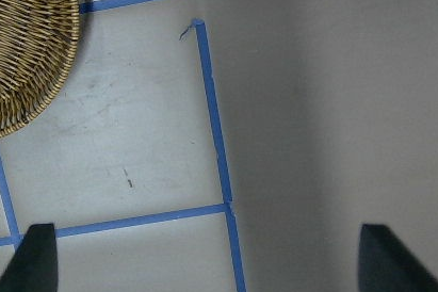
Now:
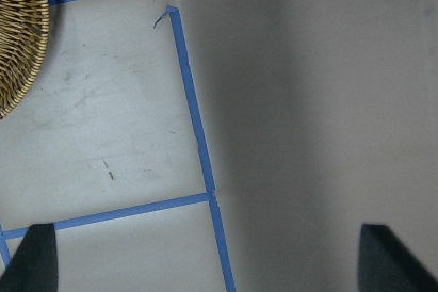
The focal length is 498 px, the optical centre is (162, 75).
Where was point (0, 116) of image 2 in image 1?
[26, 121]
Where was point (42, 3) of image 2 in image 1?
[73, 12]
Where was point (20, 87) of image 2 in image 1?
[47, 93]
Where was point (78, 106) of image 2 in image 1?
[101, 113]
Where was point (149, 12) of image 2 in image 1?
[175, 24]
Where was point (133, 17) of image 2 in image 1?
[160, 28]
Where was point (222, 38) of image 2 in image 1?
[245, 53]
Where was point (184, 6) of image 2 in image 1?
[210, 20]
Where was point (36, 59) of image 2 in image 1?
[64, 66]
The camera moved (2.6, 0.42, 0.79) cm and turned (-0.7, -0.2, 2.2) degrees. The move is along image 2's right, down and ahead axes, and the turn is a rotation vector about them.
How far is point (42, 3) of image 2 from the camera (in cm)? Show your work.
Match in image 1: (73, 12)
Lens distortion: small
Corrected for the turn = (73, 12) rotated by (0.7, 0.2, -2.2) degrees = (72, 9)
Parallax in x = 72 - 42 = 30 px
Pixels from centre = 72 - 162 = -90 px
Depth = (focal length * move right - pixels from centre * move ahead) / parallax = (498 * 2.6 - (-90) * 0.79) / 30 = (1294.8 - (-71.1)) / 30 = 1365.9 / 30 = 45.5 cm
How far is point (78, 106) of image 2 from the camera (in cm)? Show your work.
Match in image 1: (101, 113)
Lens distortion: small
Corrected for the turn = (101, 113) rotated by (0.7, 0.2, -2.2) degrees = (104, 109)
Parallax in x = 104 - 78 = 26 px
Pixels from centre = 104 - 162 = -58 px
Depth = (focal length * move right - pixels from centre * move ahead) / parallax = (498 * 2.6 - (-58) * 0.79) / 26 = (1294.8 - (-45.82)) / 26 = 1340.62 / 26 = 51.6 cm
